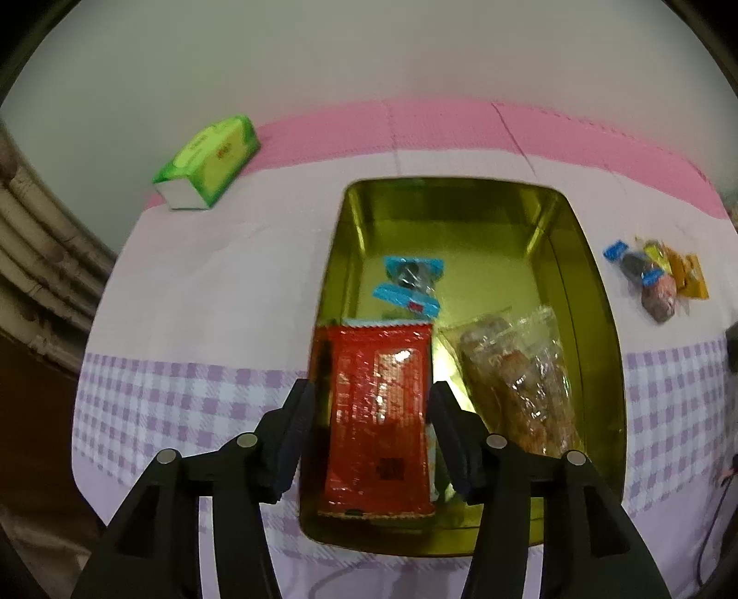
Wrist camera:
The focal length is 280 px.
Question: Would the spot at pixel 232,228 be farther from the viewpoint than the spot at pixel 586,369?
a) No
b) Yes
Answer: b

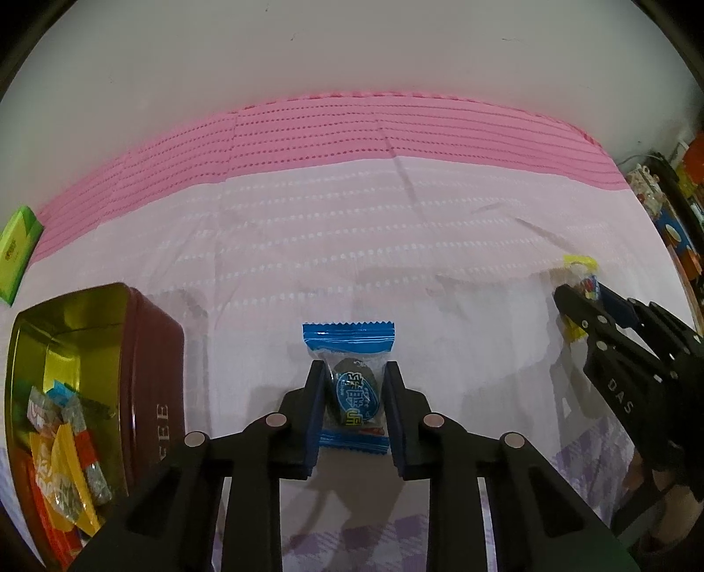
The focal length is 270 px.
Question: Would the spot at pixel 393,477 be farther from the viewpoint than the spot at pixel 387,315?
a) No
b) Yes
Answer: a

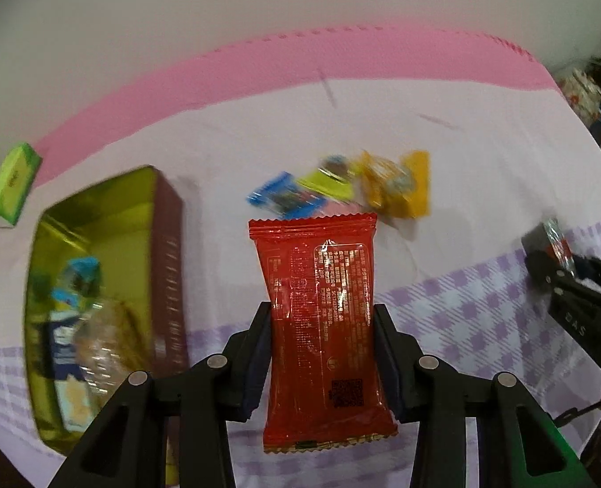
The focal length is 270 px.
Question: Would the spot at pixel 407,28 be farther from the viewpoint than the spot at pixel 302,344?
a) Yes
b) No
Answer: a

